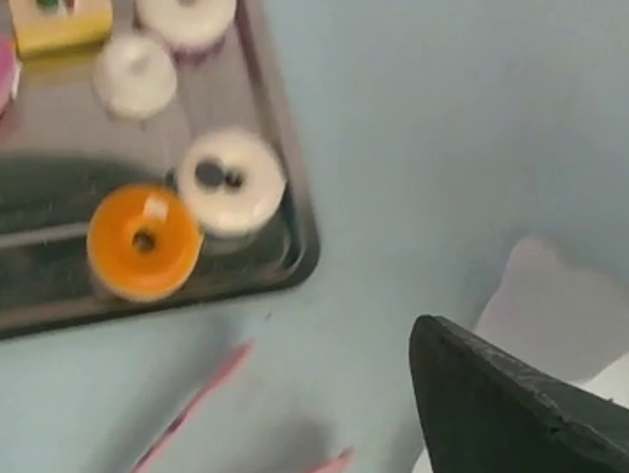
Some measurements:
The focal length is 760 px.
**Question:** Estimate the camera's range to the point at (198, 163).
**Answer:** approximately 0.474 meters

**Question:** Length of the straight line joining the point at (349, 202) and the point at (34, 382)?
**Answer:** approximately 0.239 meters

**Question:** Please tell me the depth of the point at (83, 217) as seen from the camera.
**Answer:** approximately 0.472 meters

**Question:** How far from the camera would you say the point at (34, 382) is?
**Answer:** approximately 0.437 meters

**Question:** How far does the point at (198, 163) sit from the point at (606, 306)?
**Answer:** approximately 0.298 meters

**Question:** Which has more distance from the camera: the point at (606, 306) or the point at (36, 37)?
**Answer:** the point at (606, 306)

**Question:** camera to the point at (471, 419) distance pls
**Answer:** approximately 0.117 meters

